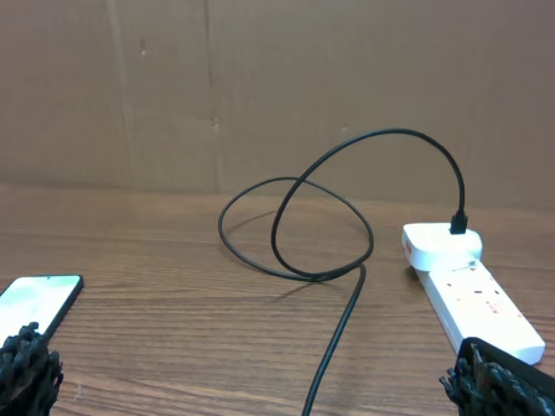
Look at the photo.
The point at (539, 409) appears at a camera distance of 7 cm.
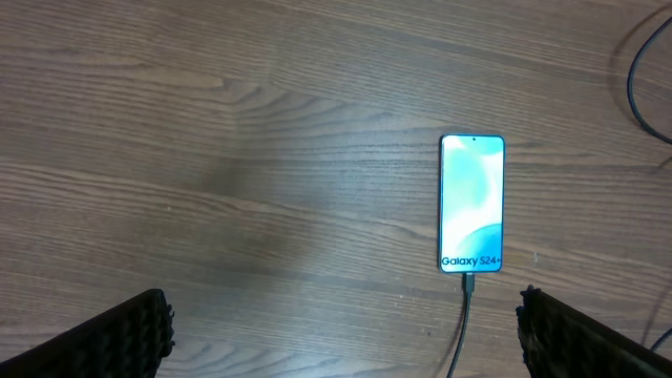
The point at (574, 40) appears at a camera distance of 41 cm.
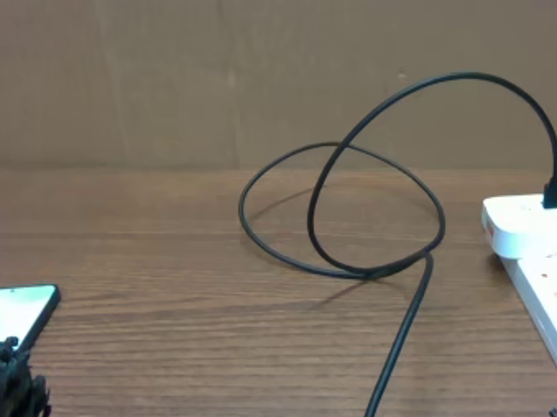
The point at (500, 399) appears at a camera distance of 31 cm.
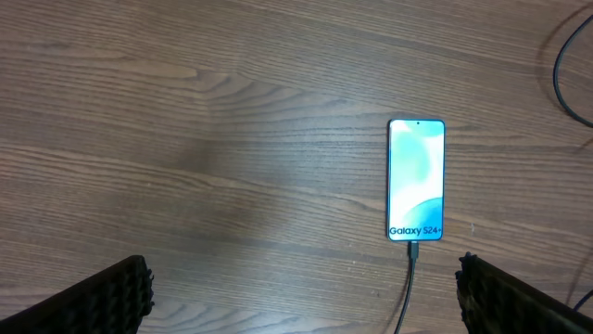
The point at (460, 81) appears at a camera distance of 40 cm.
